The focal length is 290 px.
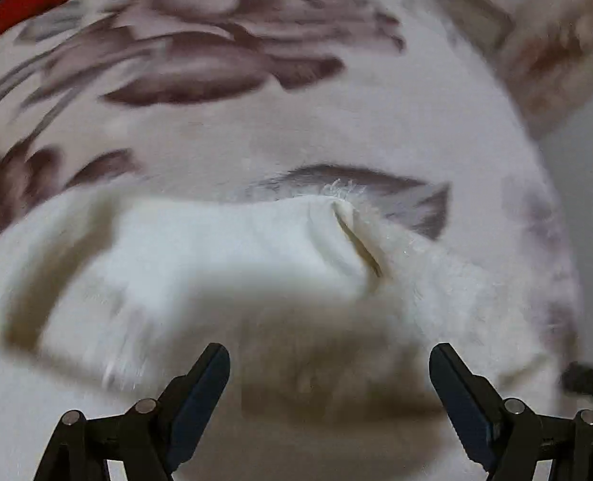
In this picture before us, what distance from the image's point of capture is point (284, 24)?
0.921 feet

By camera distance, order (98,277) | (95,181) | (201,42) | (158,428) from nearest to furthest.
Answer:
(158,428) < (98,277) < (95,181) < (201,42)

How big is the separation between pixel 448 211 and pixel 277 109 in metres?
0.17

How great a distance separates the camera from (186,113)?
220mm

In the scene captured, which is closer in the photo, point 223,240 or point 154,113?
point 223,240

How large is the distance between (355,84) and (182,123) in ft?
0.54

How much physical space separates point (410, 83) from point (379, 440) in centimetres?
33.2

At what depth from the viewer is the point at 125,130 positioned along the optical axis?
206mm

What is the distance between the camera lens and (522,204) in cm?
24.4

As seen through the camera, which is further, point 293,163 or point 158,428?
point 293,163

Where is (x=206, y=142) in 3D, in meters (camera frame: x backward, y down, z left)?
(-0.214, -0.078, 0.071)

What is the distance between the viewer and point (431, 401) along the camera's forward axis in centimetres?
14.9

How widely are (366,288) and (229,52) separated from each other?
10.28 inches

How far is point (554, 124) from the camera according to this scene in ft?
2.36

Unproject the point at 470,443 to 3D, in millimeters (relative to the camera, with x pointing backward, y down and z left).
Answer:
(-61, 61, -51)

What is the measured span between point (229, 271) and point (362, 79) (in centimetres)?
22.8

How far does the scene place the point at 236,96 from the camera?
0.23m

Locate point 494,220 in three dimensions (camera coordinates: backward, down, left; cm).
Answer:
(-22.5, -2.2, -18.0)

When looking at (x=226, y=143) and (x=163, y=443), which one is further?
(x=226, y=143)

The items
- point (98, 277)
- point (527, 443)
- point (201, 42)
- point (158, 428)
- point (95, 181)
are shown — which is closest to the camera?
point (527, 443)

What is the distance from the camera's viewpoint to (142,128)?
0.685 feet

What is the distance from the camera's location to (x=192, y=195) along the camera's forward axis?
19.4 centimetres

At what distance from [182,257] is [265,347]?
7.1cm
